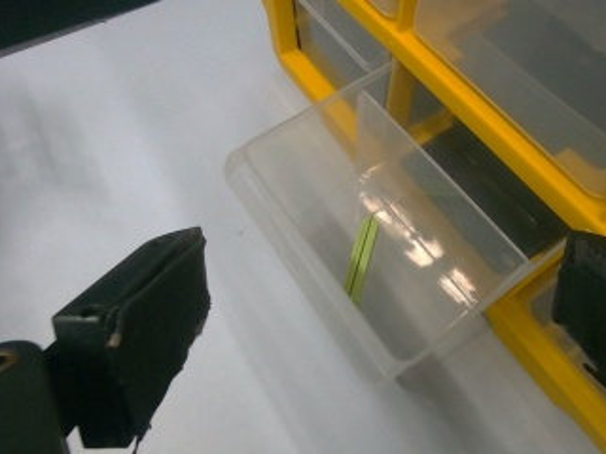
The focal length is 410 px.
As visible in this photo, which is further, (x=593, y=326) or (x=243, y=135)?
(x=243, y=135)

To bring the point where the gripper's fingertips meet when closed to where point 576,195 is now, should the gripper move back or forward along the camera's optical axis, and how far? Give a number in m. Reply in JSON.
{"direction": "forward", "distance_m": 0.036}

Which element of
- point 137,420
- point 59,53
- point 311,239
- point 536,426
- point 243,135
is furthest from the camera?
point 59,53

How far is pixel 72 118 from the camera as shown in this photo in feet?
1.133

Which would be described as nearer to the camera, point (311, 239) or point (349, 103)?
point (349, 103)

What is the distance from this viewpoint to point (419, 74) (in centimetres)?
19.3

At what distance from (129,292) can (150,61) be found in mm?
353

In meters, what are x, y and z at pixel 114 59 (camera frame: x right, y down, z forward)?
(-0.163, -0.147, 0.373)

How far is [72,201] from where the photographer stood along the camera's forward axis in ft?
1.017

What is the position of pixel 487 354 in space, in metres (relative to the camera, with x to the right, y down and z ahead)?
(0.110, 0.076, 0.237)

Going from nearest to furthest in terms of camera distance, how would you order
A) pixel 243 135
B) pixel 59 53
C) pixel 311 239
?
pixel 311 239 → pixel 243 135 → pixel 59 53

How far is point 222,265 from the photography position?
27.8cm

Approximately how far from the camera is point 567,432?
21.5 cm

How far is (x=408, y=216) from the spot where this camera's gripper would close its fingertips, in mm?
157

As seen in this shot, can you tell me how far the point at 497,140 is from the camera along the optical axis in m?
0.168

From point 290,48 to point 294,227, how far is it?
0.210 metres

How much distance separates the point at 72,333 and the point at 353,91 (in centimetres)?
17.1

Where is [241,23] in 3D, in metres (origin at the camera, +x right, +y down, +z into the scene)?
(-0.056, -0.187, 0.382)

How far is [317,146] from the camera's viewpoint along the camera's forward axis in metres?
0.222

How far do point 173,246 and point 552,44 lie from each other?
13.3 cm

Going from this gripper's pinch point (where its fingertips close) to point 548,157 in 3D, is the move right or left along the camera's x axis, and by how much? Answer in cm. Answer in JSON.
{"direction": "right", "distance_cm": 7.8}

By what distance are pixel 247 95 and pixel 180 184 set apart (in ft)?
0.311

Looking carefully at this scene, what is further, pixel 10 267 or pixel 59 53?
pixel 59 53

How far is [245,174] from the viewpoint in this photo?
0.596 feet

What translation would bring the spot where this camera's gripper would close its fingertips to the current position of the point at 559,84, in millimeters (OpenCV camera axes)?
(69, -56, 22)

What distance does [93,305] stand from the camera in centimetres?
6.6

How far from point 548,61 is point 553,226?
0.085 m
